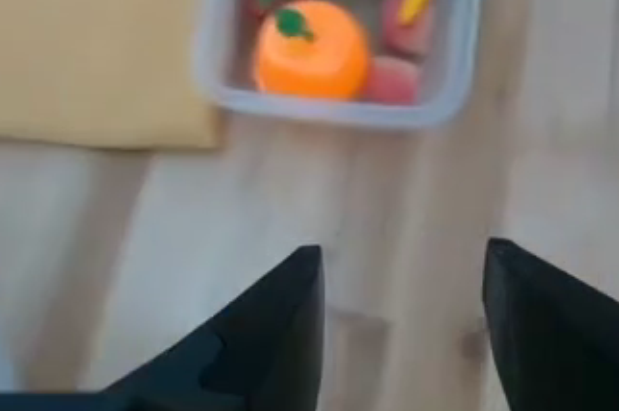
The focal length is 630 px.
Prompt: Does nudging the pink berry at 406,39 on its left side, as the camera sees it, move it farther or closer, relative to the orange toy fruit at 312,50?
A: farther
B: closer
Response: A

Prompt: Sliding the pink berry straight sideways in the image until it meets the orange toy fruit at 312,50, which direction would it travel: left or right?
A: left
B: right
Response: A

